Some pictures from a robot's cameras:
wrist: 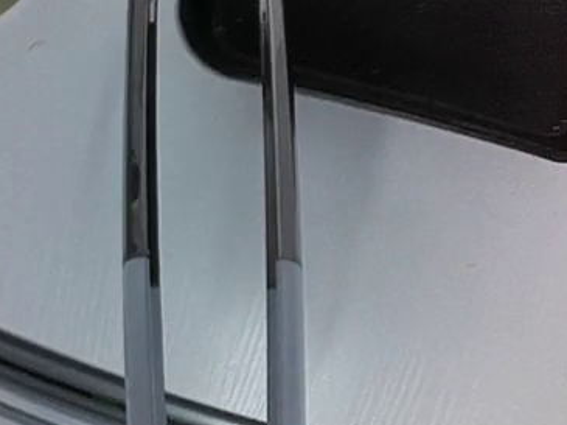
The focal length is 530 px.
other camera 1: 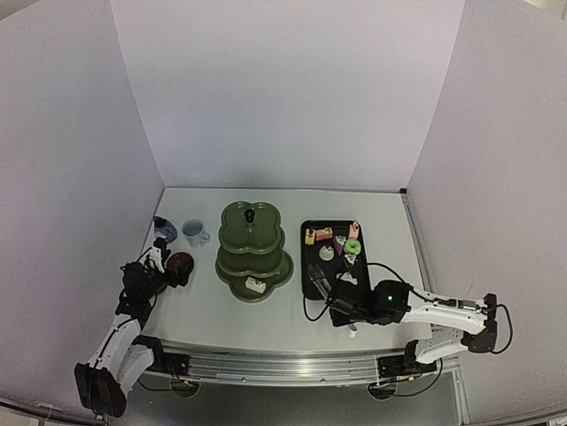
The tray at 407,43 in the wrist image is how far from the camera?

About 27 cm

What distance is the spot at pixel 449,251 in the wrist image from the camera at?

About 27 cm

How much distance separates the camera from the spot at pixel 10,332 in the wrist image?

About 29 cm

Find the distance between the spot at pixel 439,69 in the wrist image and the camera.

About 27 cm

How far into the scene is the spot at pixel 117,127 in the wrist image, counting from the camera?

About 28 cm

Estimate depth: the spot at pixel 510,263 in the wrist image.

About 27 cm

